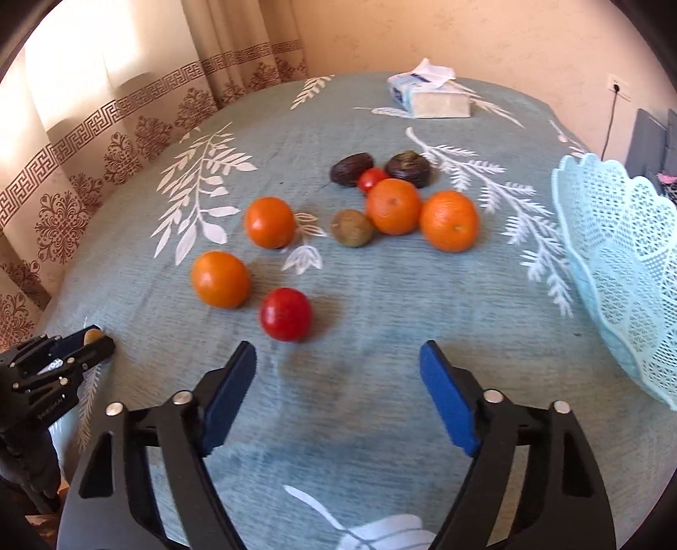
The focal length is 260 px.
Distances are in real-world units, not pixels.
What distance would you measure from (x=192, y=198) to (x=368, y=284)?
0.806 ft

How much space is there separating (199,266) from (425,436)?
0.518 ft

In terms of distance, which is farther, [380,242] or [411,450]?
[380,242]

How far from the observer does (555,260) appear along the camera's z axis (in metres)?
0.14

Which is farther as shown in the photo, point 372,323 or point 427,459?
point 372,323

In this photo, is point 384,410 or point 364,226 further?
point 364,226

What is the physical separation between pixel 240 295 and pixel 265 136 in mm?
293

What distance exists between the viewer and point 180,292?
17.8 cm

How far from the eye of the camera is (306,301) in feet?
0.45

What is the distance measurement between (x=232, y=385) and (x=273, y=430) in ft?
0.14

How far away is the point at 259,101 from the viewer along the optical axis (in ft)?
1.57

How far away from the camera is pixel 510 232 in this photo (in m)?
0.16

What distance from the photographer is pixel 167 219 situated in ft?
0.84

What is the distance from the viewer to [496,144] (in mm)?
241

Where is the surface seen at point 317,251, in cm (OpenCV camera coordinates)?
(-1.3, -1.8, 18.2)

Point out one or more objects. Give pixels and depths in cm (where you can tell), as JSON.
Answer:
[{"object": "tissue box", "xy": [427, 95], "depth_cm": 27.3}, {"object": "kiwi", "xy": [94, 336]}, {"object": "pale blue lattice basket", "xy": [626, 262]}, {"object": "small tomato", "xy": [372, 178]}, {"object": "red tomato", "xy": [287, 314], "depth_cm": 12.8}]

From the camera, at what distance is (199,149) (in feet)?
1.20

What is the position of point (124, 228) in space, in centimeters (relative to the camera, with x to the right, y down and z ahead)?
(-29.0, -6.8, 26.7)
